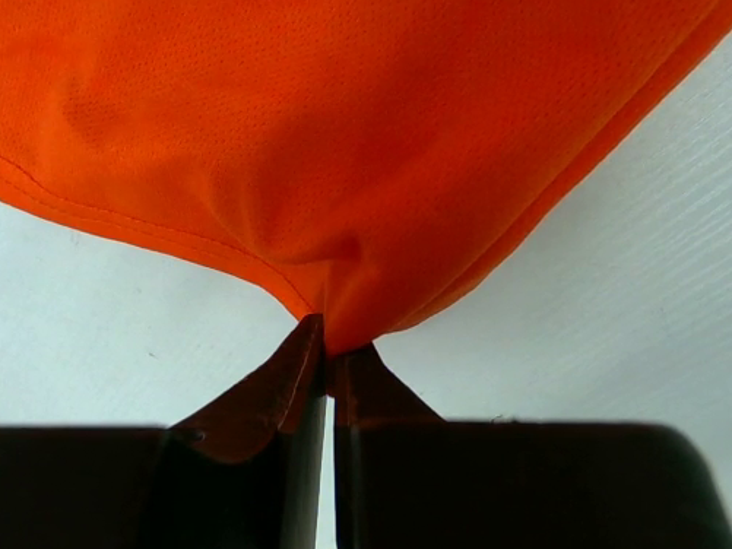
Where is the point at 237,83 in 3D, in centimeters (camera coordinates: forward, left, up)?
(12.5, 2.8, 4.2)

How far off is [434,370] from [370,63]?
99 millimetres

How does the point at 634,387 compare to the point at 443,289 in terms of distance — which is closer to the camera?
the point at 443,289

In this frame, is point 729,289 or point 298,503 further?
point 729,289

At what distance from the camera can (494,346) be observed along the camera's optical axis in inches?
6.72

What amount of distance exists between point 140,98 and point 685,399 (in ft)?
0.565

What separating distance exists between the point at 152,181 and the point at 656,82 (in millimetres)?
117

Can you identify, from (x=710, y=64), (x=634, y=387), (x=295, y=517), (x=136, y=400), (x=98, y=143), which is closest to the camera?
(x=295, y=517)

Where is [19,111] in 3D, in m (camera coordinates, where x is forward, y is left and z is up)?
(0.142, 0.088, 0.042)

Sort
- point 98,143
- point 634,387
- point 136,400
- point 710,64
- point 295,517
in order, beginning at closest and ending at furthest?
point 295,517 → point 710,64 → point 98,143 → point 634,387 → point 136,400

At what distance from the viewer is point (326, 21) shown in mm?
114

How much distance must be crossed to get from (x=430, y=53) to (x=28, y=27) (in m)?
0.093

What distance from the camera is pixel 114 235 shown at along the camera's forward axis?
6.36 inches

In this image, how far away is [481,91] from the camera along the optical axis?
0.386 feet

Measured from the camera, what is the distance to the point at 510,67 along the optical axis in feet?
0.375

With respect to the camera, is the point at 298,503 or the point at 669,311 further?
the point at 669,311

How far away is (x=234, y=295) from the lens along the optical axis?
6.90 inches

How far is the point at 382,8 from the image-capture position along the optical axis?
11.0cm

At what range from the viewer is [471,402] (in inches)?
7.33

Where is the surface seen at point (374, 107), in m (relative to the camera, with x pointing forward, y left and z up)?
(0.122, -0.002, 0.036)

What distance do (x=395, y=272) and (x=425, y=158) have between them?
27mm

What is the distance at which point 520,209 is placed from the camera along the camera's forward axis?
0.424 ft

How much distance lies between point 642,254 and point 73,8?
0.147 meters
